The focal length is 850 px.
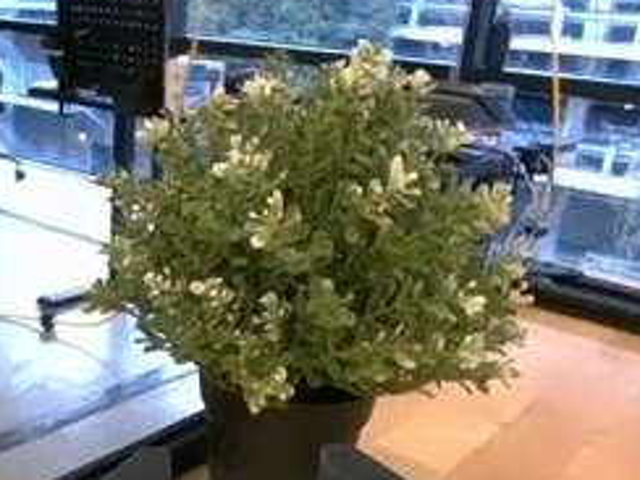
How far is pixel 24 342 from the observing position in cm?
253.0

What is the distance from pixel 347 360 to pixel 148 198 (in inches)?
4.16

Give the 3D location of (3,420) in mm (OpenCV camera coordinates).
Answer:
(-813, 463, 2063)

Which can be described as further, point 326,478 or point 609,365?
point 609,365

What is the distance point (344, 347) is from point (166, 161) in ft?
0.348

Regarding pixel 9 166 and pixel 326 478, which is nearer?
pixel 326 478

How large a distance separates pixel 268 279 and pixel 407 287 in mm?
56

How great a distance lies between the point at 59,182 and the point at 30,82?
0.532 m

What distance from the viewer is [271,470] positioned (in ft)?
1.257

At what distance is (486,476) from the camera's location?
1.599 ft

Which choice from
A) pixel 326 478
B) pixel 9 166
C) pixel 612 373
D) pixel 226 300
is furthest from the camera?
pixel 9 166

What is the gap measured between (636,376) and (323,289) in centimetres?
42.6

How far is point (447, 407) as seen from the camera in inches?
22.55

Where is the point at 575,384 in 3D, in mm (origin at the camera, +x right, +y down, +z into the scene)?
(179, 105, 639)

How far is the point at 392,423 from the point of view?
1.768 feet

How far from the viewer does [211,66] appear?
2.409 meters

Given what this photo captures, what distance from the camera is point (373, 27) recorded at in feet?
11.060

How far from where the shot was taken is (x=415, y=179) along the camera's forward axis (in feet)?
1.100

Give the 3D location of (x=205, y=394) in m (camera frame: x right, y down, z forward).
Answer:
(-0.052, 0.071, 0.382)

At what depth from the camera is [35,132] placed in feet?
13.085

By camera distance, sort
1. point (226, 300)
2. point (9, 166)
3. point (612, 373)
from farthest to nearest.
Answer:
point (9, 166) → point (612, 373) → point (226, 300)

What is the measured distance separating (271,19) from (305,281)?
3.306 meters

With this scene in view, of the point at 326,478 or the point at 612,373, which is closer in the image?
the point at 326,478
